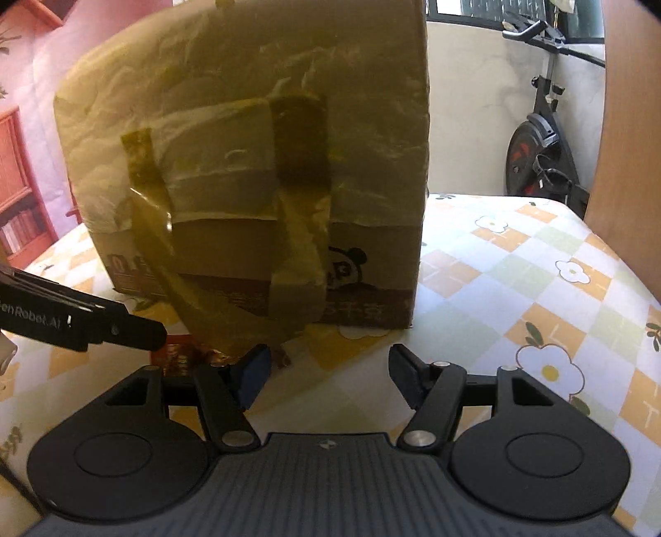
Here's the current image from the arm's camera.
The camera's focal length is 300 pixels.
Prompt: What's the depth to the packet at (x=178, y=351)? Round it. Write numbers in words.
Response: Twenty centimetres.

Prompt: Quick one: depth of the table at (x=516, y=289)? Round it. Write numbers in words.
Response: Twenty-two centimetres.

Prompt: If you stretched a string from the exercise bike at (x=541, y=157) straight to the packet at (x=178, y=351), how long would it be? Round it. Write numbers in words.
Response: Ninety-six centimetres.

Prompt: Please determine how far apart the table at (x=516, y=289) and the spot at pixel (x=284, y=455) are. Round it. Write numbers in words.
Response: Twenty-four centimetres.

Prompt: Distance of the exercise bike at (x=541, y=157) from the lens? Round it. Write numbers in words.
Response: Sixty-nine centimetres.

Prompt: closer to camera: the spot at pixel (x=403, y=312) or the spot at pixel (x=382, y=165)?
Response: The spot at pixel (x=382, y=165).

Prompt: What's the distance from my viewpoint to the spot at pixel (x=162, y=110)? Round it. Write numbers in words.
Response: Fourteen centimetres.

